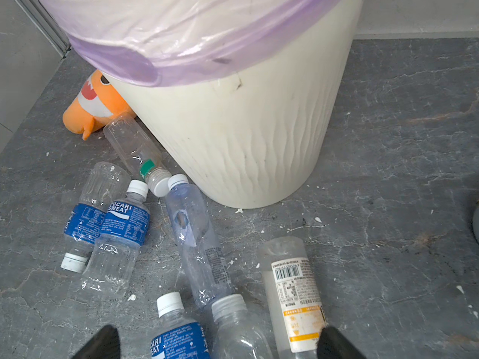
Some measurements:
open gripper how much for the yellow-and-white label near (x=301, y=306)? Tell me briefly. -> Close to 0.044 metres.
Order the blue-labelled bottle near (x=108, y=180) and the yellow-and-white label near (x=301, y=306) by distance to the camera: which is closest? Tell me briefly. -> The closer one is the yellow-and-white label.
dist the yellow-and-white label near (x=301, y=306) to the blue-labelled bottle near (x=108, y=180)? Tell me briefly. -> Around 0.329 metres, point to point.
